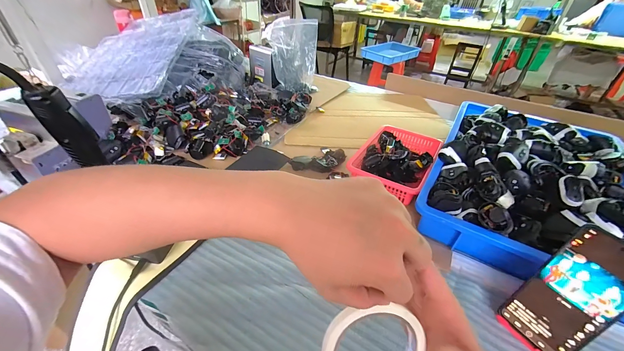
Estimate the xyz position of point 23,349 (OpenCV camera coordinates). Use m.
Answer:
(-0.192, 0.116, 0.176)

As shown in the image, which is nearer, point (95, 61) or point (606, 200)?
point (606, 200)

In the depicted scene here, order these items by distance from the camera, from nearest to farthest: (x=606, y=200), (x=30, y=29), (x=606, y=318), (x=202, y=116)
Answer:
(x=606, y=318) → (x=606, y=200) → (x=202, y=116) → (x=30, y=29)

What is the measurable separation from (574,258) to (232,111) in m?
0.750

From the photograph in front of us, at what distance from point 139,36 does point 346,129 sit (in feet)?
2.819

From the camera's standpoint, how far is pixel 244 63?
1.062 metres

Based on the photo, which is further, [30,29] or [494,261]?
[30,29]

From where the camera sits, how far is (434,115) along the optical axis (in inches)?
36.44

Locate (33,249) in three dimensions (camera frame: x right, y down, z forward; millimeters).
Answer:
(-200, 53, 189)

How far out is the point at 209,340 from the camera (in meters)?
0.345

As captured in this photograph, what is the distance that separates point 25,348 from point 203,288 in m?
0.232

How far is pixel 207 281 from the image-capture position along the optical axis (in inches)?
16.10

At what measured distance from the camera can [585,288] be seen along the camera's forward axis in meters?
0.312

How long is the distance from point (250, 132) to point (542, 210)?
0.637 metres

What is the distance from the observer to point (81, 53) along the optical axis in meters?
1.018

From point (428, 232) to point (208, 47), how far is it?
3.052 ft

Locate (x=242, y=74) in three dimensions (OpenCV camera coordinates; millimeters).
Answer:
(-266, -388, 1011)

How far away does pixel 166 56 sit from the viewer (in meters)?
0.882

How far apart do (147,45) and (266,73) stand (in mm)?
427

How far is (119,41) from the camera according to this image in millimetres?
1023

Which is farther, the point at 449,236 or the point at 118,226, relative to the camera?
the point at 449,236

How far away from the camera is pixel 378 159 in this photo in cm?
61.5

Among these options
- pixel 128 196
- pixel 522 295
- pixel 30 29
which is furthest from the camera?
pixel 30 29
